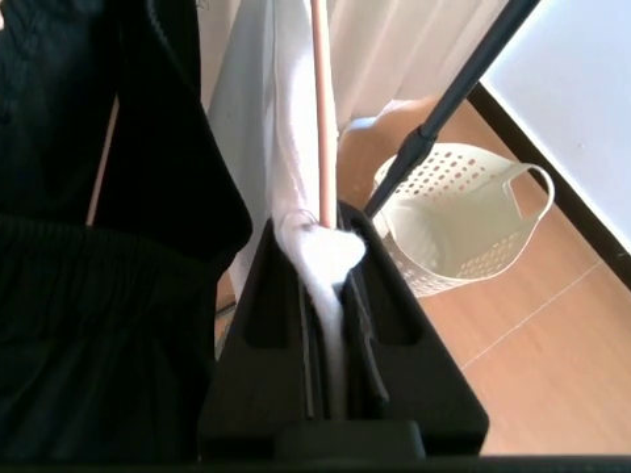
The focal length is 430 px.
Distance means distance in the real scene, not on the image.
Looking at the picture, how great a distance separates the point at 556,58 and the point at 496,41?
1133 millimetres

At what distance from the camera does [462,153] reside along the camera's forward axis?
1.11 meters

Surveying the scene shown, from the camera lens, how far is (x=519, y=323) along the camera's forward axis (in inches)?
49.22

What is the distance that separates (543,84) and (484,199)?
446 millimetres

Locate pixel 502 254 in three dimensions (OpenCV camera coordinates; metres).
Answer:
(0.454, 0.044, 1.073)

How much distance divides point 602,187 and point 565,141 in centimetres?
17.1

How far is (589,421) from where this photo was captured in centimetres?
116.3

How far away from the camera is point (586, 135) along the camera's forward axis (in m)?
1.28

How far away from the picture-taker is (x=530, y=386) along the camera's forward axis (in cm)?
118.1

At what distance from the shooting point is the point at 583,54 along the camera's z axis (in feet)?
3.89

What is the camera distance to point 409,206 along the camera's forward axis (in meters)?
1.32

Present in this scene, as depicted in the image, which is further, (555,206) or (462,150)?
(555,206)

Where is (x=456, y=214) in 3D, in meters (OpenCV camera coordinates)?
(0.402, -0.062, 1.255)

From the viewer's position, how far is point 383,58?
3.496 feet

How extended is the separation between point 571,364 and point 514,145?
716 millimetres

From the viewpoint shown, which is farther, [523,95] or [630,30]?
[523,95]

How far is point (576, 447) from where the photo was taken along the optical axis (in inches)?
44.88

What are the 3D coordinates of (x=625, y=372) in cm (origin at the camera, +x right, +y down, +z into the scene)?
(84.9, 37.6, 122.6)

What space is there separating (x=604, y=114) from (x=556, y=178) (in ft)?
0.82

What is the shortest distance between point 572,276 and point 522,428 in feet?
1.60
